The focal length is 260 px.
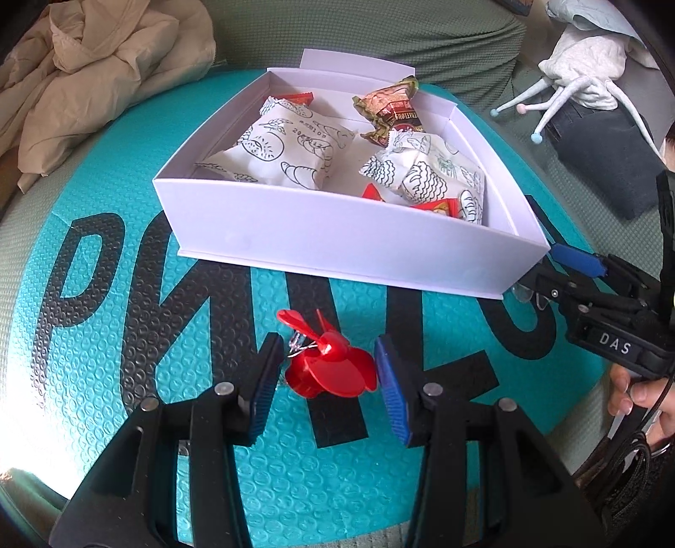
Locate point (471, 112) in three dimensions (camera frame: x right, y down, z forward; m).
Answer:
(0.265, -0.297, 0.365)

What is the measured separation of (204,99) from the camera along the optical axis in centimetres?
28.1

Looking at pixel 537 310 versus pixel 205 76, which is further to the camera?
pixel 205 76

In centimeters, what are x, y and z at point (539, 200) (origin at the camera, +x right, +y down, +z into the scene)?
(27.6, -9.3, 24.8)

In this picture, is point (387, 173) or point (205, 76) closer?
point (387, 173)

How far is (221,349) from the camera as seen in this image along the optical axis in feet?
0.389

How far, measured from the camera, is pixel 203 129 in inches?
5.17

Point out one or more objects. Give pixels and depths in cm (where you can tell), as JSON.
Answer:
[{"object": "red clip", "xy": [326, 364], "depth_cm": 9.5}, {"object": "white plush toy", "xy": [586, 67]}, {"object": "teal mat", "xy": [127, 202], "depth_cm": 16.3}, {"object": "dark cushion", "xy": [608, 155]}, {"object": "white box", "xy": [337, 244], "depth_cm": 12.6}, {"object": "beige jacket", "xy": [84, 75]}]

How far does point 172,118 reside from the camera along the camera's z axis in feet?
0.805

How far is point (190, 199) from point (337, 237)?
7.4 centimetres

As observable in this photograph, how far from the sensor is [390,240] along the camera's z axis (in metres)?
0.120

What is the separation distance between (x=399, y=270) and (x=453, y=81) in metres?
0.592

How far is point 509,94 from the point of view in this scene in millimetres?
421

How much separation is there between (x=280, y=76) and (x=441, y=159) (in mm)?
199

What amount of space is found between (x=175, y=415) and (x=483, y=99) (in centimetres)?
76.4

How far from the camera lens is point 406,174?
158mm

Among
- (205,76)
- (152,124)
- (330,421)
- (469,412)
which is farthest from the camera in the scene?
(205,76)

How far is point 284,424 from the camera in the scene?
102 mm
